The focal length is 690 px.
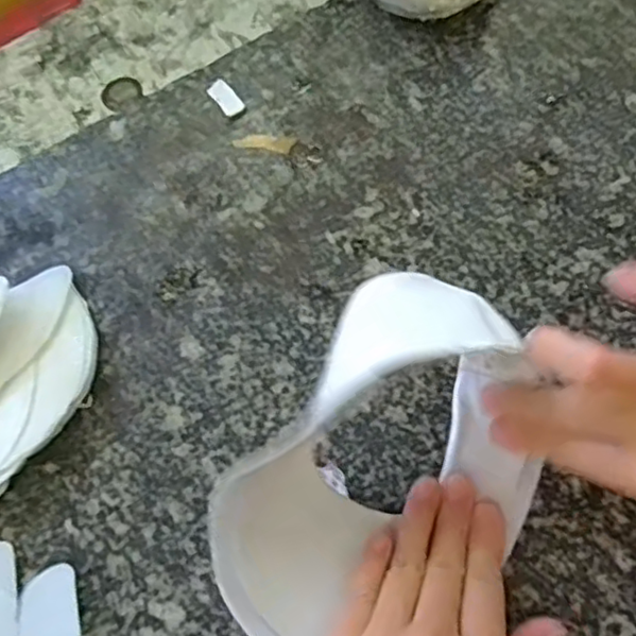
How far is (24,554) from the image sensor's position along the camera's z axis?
1.068ft

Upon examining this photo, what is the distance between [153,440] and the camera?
0.335m

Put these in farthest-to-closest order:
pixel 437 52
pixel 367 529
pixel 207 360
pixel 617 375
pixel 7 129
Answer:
pixel 7 129 → pixel 437 52 → pixel 207 360 → pixel 367 529 → pixel 617 375

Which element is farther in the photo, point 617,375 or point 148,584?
point 148,584

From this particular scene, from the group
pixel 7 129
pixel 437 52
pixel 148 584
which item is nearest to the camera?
pixel 148 584

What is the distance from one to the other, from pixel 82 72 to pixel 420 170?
236mm

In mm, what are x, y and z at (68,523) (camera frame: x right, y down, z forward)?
(-114, 96, 329)

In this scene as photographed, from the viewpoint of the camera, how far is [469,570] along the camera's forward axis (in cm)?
27.1

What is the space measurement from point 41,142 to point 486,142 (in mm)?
269

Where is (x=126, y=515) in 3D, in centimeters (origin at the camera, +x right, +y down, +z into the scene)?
(-8.7, 9.2, 32.5)

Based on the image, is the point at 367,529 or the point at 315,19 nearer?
the point at 367,529

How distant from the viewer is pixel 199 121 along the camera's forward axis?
0.395m

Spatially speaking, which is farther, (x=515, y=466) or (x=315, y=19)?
(x=315, y=19)

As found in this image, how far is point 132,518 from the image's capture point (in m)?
0.324

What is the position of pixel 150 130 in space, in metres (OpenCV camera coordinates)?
(-0.093, -0.106, 0.399)

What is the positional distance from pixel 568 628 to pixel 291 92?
306 mm

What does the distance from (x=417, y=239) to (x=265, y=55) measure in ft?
0.488

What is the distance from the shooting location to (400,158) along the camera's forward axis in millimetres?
367

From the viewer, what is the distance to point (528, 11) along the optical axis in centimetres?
38.7

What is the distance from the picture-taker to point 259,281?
1.164ft

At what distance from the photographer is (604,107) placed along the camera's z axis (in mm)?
358

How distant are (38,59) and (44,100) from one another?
0.111 feet

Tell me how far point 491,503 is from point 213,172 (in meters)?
0.226
